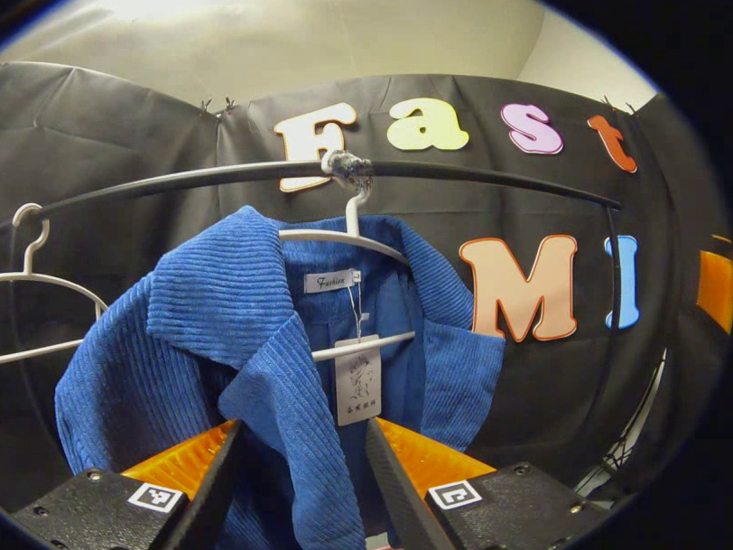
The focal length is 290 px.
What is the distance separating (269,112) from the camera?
35.60 inches

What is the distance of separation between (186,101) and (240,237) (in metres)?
1.218

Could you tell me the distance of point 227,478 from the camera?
7.5 cm

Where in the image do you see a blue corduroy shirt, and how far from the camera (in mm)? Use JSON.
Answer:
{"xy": [197, 323], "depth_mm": 99}

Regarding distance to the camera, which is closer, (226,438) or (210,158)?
(226,438)

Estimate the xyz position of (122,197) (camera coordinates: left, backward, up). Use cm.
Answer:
(20.7, -17.7, 8.4)

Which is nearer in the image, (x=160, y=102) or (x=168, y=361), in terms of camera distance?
(x=168, y=361)

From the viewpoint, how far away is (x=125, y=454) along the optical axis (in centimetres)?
6.8

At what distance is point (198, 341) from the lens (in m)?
0.097

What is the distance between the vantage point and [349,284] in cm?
22.5

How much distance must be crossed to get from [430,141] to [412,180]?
0.151 metres

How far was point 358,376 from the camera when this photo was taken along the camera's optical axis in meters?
0.222

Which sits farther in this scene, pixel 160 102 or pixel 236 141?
pixel 236 141

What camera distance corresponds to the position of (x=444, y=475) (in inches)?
2.93

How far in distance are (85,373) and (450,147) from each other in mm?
830

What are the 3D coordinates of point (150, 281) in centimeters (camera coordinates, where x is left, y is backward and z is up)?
(8.8, -9.5, -0.2)

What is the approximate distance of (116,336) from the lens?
0.259ft

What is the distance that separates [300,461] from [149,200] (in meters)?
0.850

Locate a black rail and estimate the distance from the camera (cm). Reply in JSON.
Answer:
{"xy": [495, 174], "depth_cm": 27.0}
